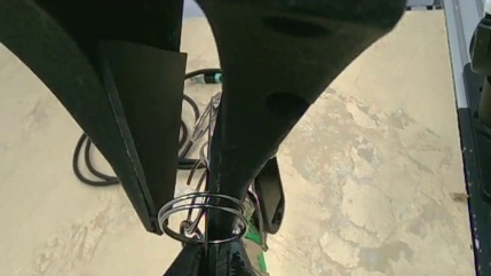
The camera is 15 inches above the table.
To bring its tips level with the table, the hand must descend 11 inches.
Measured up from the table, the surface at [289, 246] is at 0 inches.
